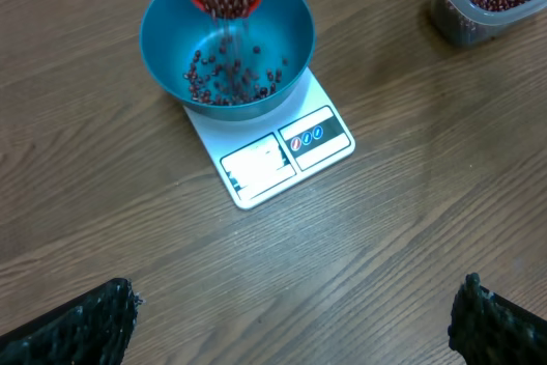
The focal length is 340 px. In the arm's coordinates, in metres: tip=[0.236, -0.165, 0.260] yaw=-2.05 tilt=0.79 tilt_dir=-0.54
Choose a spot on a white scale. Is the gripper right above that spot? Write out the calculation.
White scale: pixel (269, 150)
Going straight down, the gripper lands at: (283, 295)
Error right in the picture ≈ -0.018 m
Error up in the picture ≈ 0.152 m
Picture right, in the arm's axes = (cos(yaw), sin(yaw)) = (cos(-2.05), sin(-2.05)) = (-0.461, -0.887)
Picture up, in the arm's axes = (-sin(yaw), cos(yaw)) = (0.887, -0.461)
Move = error right · picture right + error up · picture up = -0.018 · (-0.461, -0.887) + 0.152 · (0.887, -0.461) = (0.143, -0.054) m
Goal = tip + move = (0.236, -0.165) + (0.143, -0.054) = (0.379, -0.219) m
Distance to move = √(0.143² + (-0.054)²) = 0.153 m
Lined up (within 0.02 m)? 0.153 ≥ 0.02, so no
